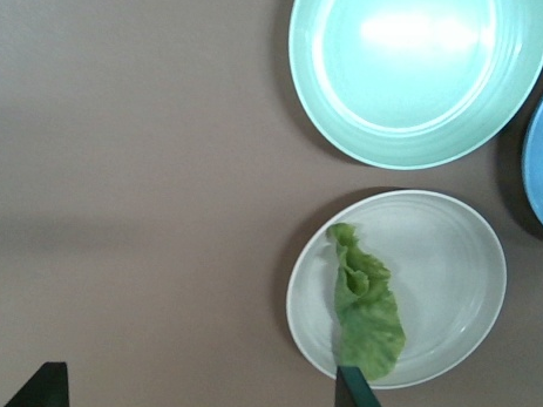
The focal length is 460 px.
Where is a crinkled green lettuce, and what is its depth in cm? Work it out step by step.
Location: (366, 306)
Opposite edges: (333, 303), (396, 300)
Apparent size = sqrt((396 - 333)**2 + (303 - 300)**2) = 63 px
Real size ~ 5.5 cm
Distance = focal length * real size / apparent size = 460 * 5.5 / 63 = 40.2 cm
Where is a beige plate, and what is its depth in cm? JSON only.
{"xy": [450, 276], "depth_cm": 42.2}
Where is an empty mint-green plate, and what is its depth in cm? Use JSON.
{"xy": [421, 31], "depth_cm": 35.4}
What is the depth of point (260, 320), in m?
0.44
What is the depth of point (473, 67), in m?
0.36
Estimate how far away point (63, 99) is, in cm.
36.7
